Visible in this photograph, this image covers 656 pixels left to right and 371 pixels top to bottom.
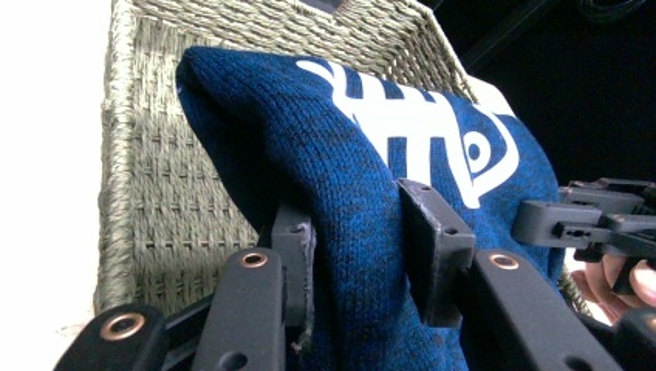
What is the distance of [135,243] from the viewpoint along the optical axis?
196mm

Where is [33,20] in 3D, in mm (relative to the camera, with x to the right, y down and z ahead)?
(-204, -114, 231)

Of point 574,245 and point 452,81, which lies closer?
point 574,245

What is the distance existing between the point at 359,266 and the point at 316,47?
29.8 cm

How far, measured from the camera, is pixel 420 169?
5.70 inches

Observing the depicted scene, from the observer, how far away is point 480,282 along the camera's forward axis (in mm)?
66

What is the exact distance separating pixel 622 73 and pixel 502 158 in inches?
59.98

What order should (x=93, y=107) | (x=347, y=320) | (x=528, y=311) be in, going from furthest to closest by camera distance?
1. (x=93, y=107)
2. (x=347, y=320)
3. (x=528, y=311)

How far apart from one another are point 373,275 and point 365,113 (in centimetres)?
7.5

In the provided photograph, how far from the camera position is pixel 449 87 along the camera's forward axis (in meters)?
0.301

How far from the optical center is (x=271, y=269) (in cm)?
6.7

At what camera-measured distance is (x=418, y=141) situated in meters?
0.148

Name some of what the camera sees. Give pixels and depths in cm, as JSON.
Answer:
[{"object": "basket wall", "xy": [155, 192], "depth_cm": 21.5}, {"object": "blue knit", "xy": [364, 232], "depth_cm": 8.3}]

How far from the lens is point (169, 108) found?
9.74 inches

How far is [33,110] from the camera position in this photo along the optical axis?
20.5cm

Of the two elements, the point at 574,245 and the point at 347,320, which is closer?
the point at 347,320

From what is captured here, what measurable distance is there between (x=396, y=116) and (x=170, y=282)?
0.158m

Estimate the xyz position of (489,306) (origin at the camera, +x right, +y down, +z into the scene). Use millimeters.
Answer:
(29, 22, 61)
